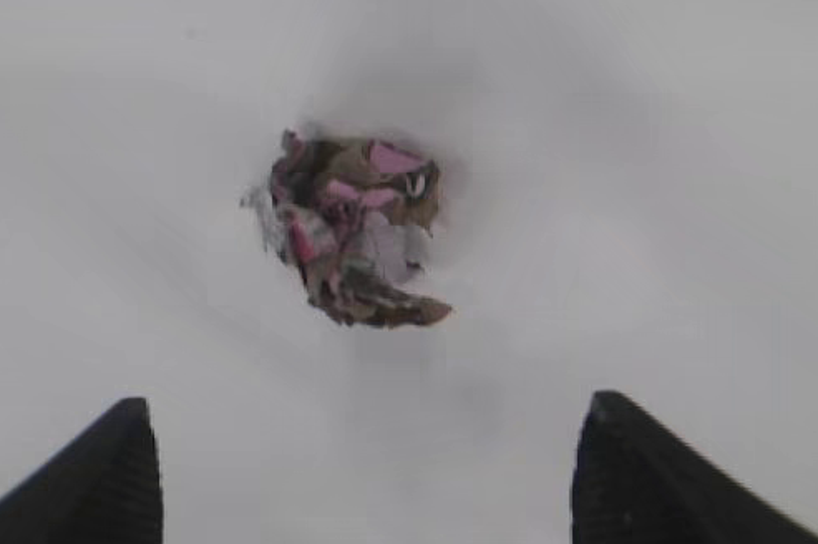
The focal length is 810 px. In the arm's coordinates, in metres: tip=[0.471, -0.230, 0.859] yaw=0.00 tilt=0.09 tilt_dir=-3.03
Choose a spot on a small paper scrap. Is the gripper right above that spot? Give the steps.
Small paper scrap: at (339, 204)
Spot straight below the gripper: (379, 278)
Offset right in the picture ≈ -0.008 m
Offset up in the picture ≈ 0.013 m
Picture right, in the arm's axes = (cos(yaw), sin(yaw)) = (cos(0.00), sin(0.00)) = (1.000, 0.000)
Picture up, in the arm's axes = (-sin(yaw), cos(yaw)) = (0.000, 1.000)
Move = offset right · picture right + offset up · picture up = -0.008 · (1.000, 0.000) + 0.013 · (0.000, 1.000) = (-0.008, 0.013) m
Target = tip + move = (0.471, -0.230) + (-0.008, 0.013) = (0.463, -0.217) m
Length of the move = √((-0.008)² + 0.013²) = 0.015 m
Lined up (within 0.02 m)? 0.015 < 0.02, so yes
